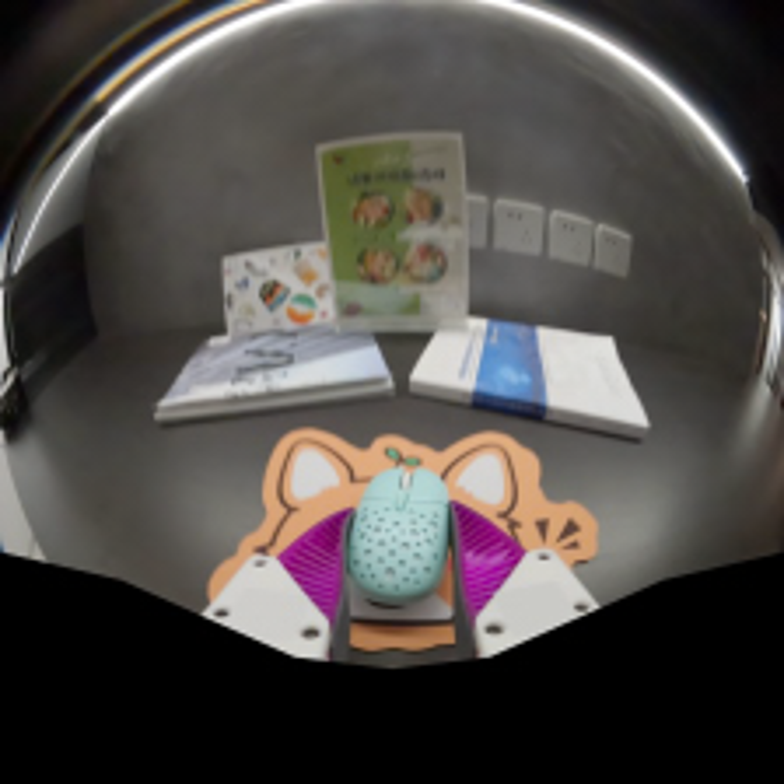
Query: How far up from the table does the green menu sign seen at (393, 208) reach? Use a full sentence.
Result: In this pose, the height of the green menu sign seen at (393, 208) is 30.6 centimeters.
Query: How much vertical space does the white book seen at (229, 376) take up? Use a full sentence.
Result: The white book seen at (229, 376) stands 2.1 centimeters high.
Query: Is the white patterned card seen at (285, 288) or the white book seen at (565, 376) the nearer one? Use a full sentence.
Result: Comparing how far the white patterned card seen at (285, 288) and the white book seen at (565, 376) are from the camera, the nearer is the white book.
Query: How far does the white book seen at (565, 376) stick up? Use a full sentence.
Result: The white book seen at (565, 376) rises 2.7 centimeters from the table.
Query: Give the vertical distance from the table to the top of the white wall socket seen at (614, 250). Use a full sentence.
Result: The top of the white wall socket seen at (614, 250) is 22.4 centimeters above the table.
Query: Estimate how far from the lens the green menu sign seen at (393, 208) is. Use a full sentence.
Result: The camera sees the green menu sign seen at (393, 208) at a depth of 37.9 centimeters.
